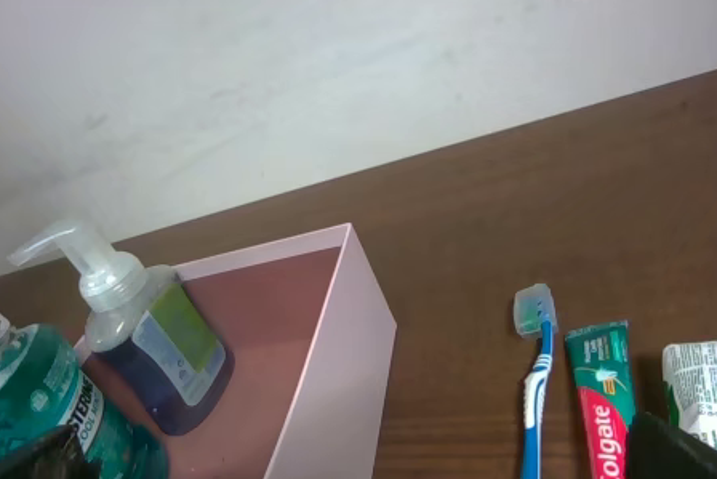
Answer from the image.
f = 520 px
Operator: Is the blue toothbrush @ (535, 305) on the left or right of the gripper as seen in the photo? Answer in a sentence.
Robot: Compared with the jaws, the blue toothbrush @ (535, 305) is off to the right.
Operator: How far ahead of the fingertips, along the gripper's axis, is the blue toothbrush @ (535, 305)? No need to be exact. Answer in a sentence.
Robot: The axial distance from the jaws to the blue toothbrush @ (535, 305) is 21 cm.
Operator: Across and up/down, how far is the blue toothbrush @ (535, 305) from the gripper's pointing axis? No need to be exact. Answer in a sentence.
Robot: To center the blue toothbrush @ (535, 305) on the tool axis, the gripper moves 13 cm right and 9 cm down.
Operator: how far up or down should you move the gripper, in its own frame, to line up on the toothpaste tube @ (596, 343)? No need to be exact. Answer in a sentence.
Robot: The TCP, moving up or down in the gripper's frame to center on the toothpaste tube @ (596, 343), needs to go 9 cm down.
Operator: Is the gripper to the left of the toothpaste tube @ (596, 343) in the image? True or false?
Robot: True.
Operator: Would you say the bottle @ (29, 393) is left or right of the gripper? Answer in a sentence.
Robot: For alignment with the bottle @ (29, 393), the direction of travel is left.
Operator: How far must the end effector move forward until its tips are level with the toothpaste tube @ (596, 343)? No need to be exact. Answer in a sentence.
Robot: The axial distance from the jaws to the toothpaste tube @ (596, 343) is 17 cm.
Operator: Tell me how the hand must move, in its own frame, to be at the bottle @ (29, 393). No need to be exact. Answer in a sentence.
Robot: The TCP reaches the bottle @ (29, 393) after a tool-frame translation of 16 cm left, 10 cm down and 14 cm forward.
